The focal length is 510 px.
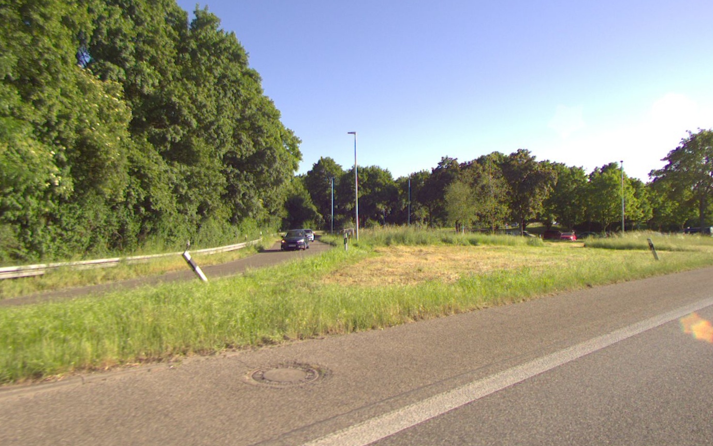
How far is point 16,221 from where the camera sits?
17256 mm

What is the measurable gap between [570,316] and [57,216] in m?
16.9

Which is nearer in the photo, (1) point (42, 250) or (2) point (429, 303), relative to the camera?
(2) point (429, 303)

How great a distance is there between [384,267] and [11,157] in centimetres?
1185

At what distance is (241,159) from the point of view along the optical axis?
4029 centimetres

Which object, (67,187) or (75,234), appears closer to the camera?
(67,187)

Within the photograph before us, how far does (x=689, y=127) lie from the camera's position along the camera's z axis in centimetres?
6584

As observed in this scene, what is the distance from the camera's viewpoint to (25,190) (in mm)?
15591

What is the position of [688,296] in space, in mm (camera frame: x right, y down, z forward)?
(7108, 1525, 11603)

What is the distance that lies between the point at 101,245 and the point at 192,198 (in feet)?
22.5

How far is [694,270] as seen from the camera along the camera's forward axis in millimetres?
18791

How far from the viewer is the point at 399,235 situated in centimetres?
3744

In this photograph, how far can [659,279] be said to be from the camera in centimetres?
1524

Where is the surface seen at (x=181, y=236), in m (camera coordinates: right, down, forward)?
(-9.75, 0.76, 27.95)

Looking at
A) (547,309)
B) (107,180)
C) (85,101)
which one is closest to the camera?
(547,309)

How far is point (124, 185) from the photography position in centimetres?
2061

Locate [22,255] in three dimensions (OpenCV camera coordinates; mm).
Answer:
(-11264, 1044, 16560)

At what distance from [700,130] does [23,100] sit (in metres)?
71.5

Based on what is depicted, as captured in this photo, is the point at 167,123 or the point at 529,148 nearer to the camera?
the point at 167,123

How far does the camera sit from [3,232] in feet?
51.0

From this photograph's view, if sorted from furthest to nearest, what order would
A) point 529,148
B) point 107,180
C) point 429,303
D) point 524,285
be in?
1. point 529,148
2. point 107,180
3. point 524,285
4. point 429,303

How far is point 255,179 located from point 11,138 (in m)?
31.3

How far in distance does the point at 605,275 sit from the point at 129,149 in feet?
62.9
